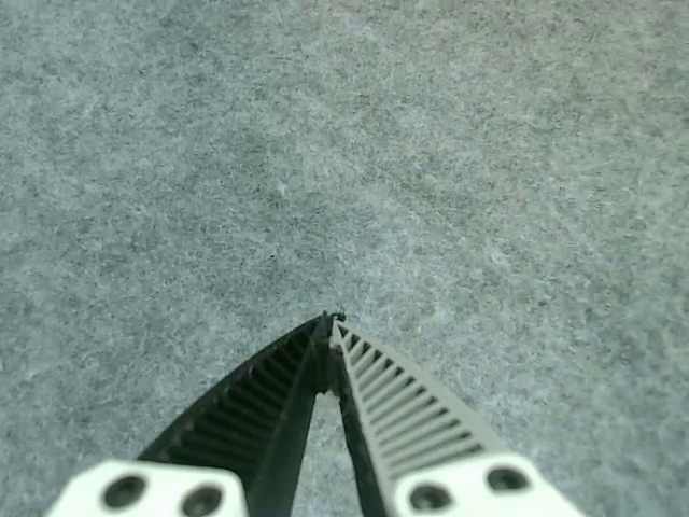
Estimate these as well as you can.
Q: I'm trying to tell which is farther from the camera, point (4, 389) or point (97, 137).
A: Point (97, 137).
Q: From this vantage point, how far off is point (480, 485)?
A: Approx. 2.8 inches.
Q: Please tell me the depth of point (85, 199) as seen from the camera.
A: Approx. 7.6 inches.
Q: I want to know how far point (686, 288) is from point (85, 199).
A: Approx. 9.2 inches.
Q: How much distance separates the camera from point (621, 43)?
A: Approx. 8.5 inches.
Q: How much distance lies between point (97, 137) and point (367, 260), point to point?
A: Approx. 4.8 inches.
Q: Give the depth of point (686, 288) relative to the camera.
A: Approx. 7.3 inches.
